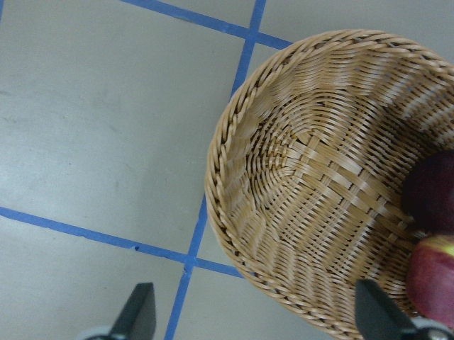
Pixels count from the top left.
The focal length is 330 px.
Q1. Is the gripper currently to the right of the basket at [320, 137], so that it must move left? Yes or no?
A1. No.

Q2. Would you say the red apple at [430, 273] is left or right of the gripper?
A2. Right.

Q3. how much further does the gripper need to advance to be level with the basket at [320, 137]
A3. 17.0 cm.

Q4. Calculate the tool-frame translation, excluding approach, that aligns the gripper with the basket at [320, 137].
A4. 7.7 cm to the right, then 7.1 cm up.

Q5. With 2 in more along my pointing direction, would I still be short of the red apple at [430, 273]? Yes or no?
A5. Yes.

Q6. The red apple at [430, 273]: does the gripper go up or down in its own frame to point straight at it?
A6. Down.

